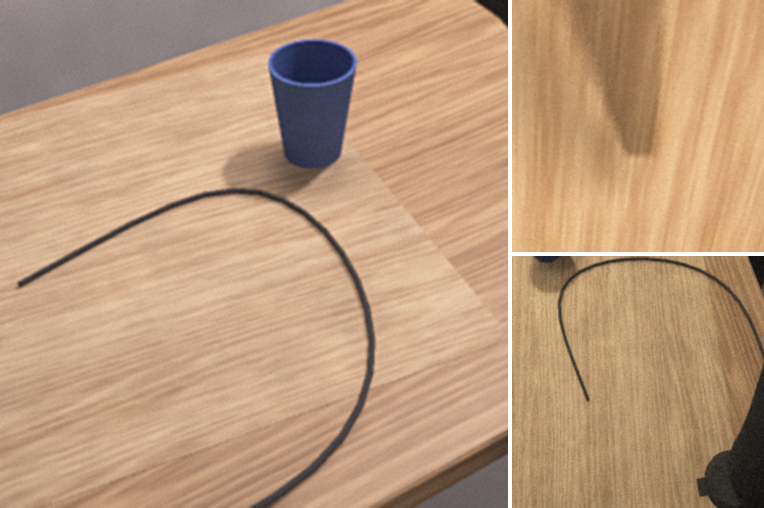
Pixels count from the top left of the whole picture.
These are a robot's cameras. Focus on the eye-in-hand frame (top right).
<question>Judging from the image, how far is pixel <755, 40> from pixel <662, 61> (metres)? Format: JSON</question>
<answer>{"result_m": 0.016}</answer>
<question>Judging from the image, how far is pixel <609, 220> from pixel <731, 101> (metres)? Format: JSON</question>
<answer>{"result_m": 0.038}</answer>
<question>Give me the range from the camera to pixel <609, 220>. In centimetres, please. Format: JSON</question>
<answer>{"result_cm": 14.1}</answer>
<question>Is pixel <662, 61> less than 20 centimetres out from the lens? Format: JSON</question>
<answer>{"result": true}</answer>
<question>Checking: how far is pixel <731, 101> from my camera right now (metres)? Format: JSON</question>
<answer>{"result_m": 0.123}</answer>
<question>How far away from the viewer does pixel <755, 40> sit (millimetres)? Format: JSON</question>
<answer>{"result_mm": 116}</answer>
